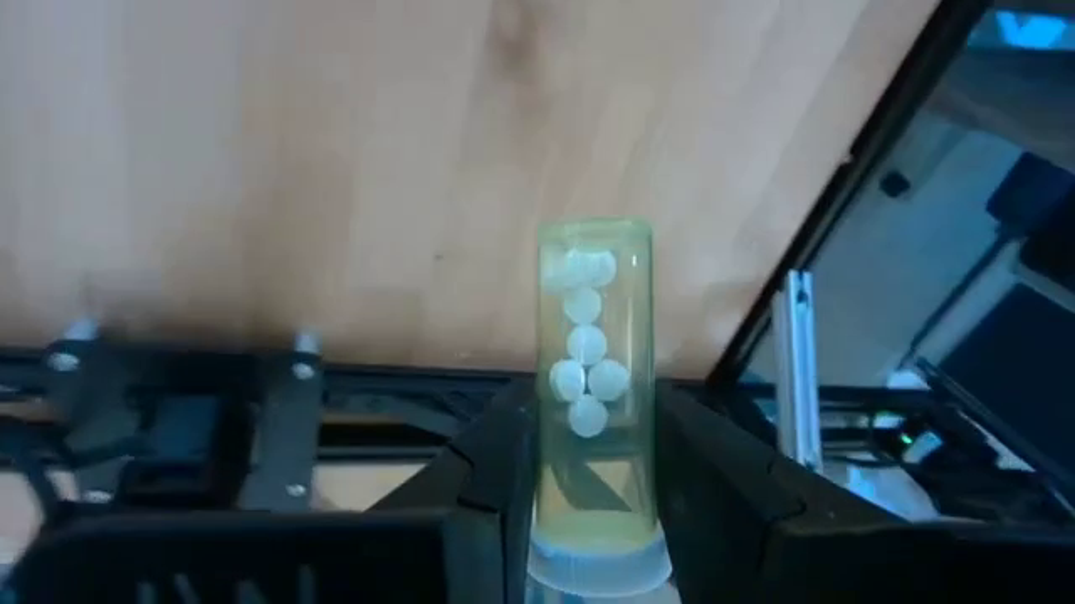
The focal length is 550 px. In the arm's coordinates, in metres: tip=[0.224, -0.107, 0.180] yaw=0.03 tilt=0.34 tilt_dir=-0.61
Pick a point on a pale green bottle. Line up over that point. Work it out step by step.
Pale green bottle: at (588, 403)
Where the gripper would land: (592, 402)
Gap right in the image ~ -0.004 m
Gap up in the image ~ 0.006 m
Image right, in the arm's axes = (cos(yaw), sin(yaw)) = (cos(0.03), sin(0.03)) = (1.000, 0.030)
Image up, in the arm's axes = (-sin(yaw), cos(yaw)) = (-0.030, 1.000)
Move = gap right * image right + gap up * image up = -0.004 * (1.000, 0.030) + 0.006 * (-0.030, 1.000) = (-0.004, 0.006) m
Target = tip + move = (0.224, -0.107) + (-0.004, 0.006) = (0.220, -0.101) m
Length of the move = sqrt((-0.004)**2 + 0.006**2) = 0.007 m
Already lined up (within 0.02 m)? 0.007 < 0.02, so yes
